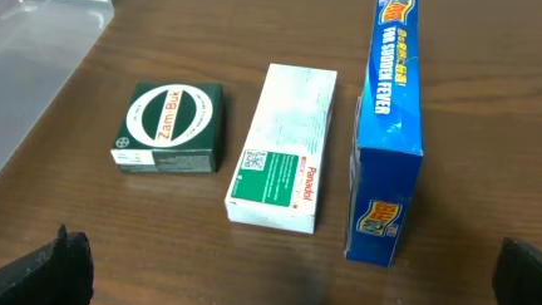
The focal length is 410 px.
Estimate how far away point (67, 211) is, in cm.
24.8
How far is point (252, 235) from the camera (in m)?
0.239
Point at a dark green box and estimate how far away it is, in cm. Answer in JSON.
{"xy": [168, 134], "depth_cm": 25.7}
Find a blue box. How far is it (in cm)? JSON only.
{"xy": [387, 142], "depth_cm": 15.2}
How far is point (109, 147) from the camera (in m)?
0.282
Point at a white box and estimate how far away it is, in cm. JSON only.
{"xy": [272, 195], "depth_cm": 23.0}
